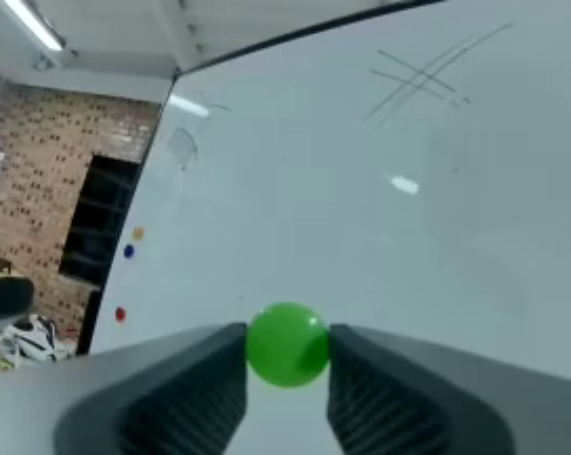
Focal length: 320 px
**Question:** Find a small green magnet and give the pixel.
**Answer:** (288, 342)

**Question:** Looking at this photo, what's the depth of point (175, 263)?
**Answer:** 53.8 cm

